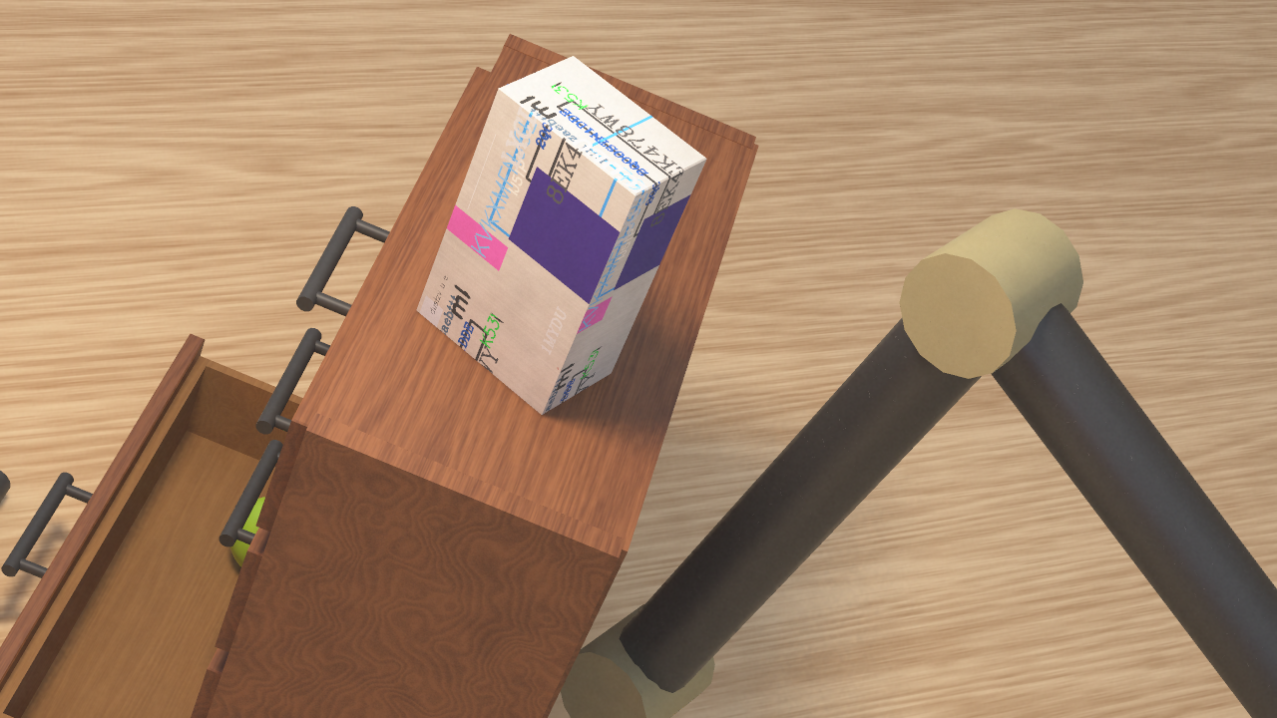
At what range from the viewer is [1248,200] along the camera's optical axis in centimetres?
271.0

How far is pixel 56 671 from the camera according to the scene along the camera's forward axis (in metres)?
1.667

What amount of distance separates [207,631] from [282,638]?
0.353 metres

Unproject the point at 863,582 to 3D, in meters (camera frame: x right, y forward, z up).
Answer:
(0.186, 2.035, -0.186)

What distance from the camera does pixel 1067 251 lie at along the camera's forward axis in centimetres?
136.7

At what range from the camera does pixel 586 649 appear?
1.625 metres

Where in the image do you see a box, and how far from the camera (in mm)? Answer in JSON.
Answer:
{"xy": [558, 231], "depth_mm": 1317}

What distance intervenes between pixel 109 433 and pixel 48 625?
0.966 ft

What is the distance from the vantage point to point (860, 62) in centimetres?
265.1

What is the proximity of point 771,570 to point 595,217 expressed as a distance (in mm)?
319

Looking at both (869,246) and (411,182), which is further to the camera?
(869,246)

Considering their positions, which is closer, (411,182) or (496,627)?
(496,627)

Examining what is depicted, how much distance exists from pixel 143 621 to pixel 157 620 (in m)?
0.010

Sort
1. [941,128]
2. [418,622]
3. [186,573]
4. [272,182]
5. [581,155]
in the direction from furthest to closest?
[941,128] → [272,182] → [186,573] → [418,622] → [581,155]

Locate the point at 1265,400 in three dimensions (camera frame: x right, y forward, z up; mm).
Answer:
(621, 2432, -41)

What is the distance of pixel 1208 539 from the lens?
1.368 metres

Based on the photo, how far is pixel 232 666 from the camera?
1423 millimetres

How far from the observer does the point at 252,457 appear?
1.879 m
